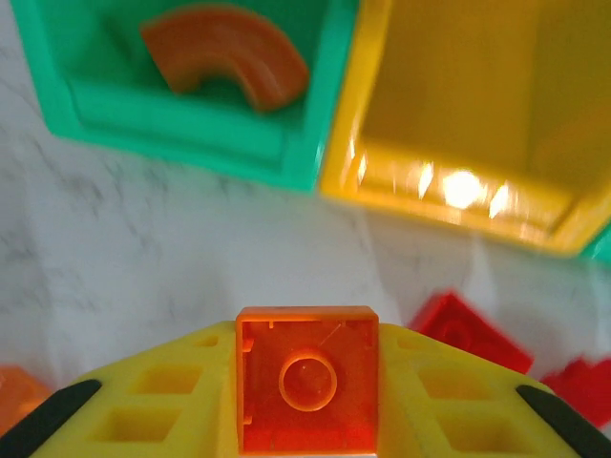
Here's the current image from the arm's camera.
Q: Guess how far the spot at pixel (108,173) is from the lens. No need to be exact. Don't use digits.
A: One hundred ninety-one millimetres
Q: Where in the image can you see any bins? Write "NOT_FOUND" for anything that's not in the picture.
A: (449,205)
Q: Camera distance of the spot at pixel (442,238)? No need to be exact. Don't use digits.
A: One hundred ninety-six millimetres
